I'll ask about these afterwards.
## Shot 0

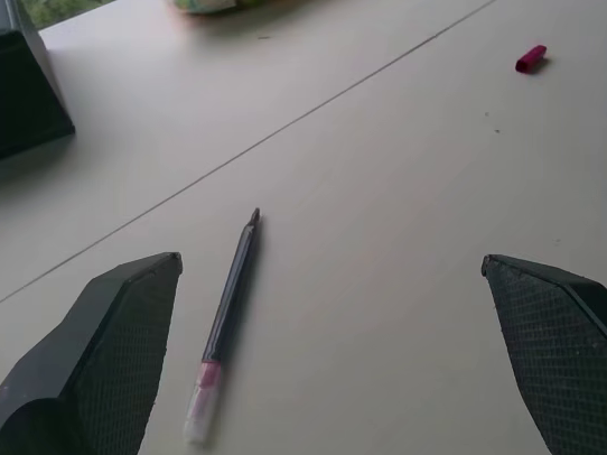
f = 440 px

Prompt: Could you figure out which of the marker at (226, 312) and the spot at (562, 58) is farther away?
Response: The spot at (562, 58).

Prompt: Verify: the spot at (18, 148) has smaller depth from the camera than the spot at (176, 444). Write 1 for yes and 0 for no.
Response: 0

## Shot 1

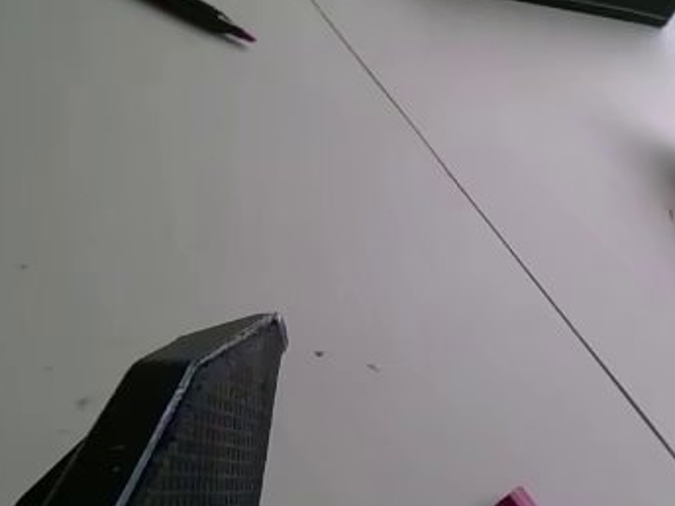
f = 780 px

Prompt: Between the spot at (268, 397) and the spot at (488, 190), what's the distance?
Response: 303 millimetres.

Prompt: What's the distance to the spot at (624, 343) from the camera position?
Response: 343 millimetres.

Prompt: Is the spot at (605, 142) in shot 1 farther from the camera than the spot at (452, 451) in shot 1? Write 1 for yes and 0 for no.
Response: 1

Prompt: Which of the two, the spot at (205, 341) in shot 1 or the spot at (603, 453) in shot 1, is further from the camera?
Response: The spot at (603, 453) in shot 1.

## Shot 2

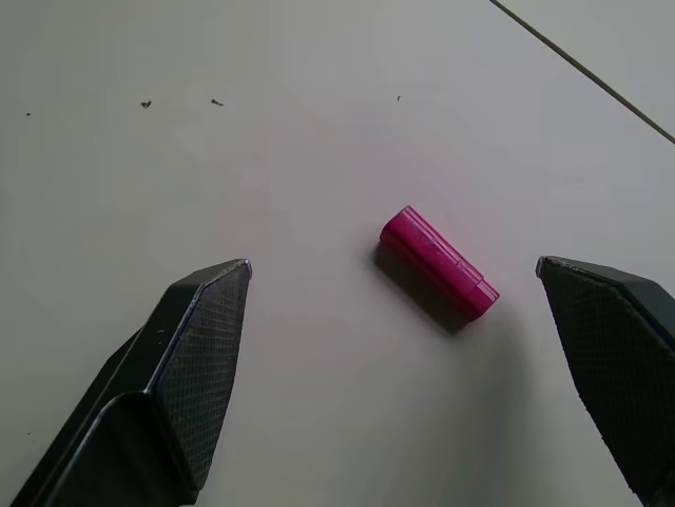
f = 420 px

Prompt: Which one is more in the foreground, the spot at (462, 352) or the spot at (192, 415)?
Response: The spot at (192, 415).

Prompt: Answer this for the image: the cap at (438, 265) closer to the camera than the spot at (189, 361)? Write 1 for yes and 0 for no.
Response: 0

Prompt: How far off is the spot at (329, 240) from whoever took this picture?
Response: 117 millimetres.

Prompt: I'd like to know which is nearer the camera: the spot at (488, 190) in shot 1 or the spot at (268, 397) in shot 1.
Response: The spot at (268, 397) in shot 1.

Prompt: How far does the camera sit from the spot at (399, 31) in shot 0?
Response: 395 millimetres.

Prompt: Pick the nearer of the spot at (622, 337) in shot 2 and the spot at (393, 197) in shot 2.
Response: The spot at (622, 337) in shot 2.

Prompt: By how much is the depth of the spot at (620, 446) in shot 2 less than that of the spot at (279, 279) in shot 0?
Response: 166 millimetres.

